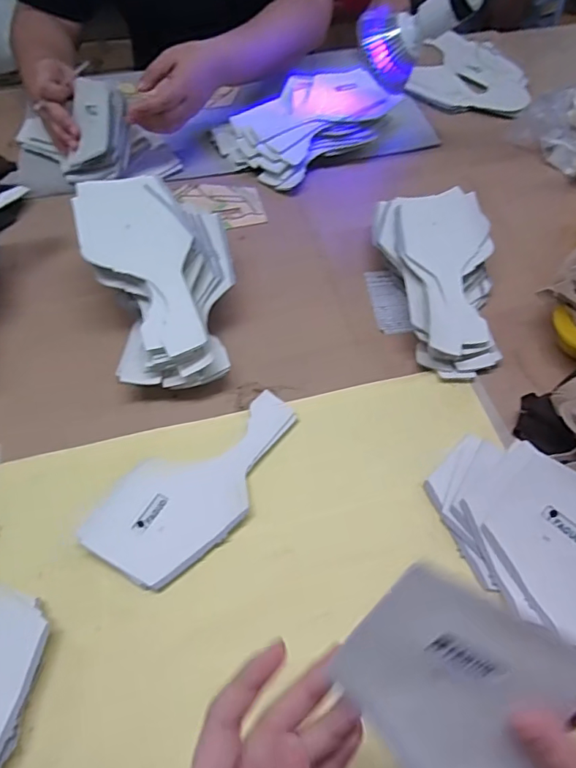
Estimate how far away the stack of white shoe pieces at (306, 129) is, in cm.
68.2
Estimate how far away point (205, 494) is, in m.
0.425
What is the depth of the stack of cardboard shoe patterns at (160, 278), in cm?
48.8
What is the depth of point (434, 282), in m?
0.499
